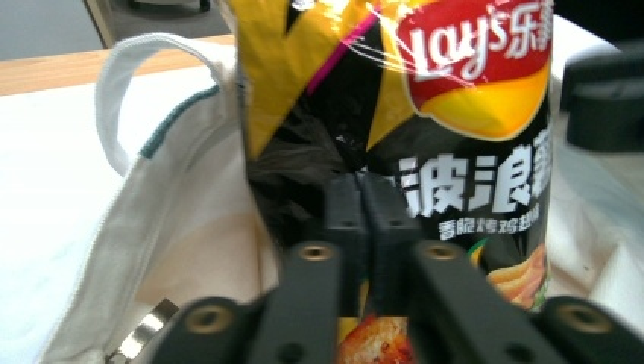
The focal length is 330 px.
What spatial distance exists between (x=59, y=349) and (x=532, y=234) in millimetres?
160

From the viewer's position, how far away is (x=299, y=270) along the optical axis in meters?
0.065

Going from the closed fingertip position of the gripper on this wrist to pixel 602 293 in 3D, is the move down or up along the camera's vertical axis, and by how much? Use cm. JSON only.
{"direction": "down", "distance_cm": 4.9}

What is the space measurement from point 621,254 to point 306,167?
18.3cm

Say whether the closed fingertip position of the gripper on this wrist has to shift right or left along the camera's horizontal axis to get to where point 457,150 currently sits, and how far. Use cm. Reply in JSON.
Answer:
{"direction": "right", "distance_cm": 3.0}

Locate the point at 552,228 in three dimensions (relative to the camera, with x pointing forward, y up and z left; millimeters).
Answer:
(203, -29, -143)

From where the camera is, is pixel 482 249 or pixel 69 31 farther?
pixel 69 31

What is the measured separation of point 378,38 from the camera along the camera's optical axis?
90 mm

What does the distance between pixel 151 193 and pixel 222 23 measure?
171.2 centimetres

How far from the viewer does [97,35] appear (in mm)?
1160

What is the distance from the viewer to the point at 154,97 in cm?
30.3

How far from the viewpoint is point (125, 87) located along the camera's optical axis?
16.3 cm

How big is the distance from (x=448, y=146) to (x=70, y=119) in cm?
31.0

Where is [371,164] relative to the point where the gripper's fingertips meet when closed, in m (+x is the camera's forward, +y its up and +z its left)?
(-0.011, 0.013, -0.006)

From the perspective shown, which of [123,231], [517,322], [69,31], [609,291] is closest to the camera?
[517,322]

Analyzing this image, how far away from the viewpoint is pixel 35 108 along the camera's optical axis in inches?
10.97

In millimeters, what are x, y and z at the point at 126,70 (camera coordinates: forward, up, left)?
(151, 52, 91)

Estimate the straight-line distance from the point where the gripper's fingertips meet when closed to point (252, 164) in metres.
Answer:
0.037

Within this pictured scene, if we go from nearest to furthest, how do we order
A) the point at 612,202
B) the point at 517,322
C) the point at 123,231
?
the point at 517,322 < the point at 123,231 < the point at 612,202

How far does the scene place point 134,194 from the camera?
0.404 feet

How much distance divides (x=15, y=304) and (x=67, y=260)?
30 millimetres

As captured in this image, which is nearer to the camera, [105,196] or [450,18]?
[450,18]

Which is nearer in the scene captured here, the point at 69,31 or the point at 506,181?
the point at 506,181

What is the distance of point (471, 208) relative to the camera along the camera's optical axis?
100 mm

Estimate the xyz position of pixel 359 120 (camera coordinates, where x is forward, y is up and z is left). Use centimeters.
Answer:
(9.8, 1.8, -1.1)

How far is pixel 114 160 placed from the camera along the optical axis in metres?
0.178

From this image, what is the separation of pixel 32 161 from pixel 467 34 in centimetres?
29.8
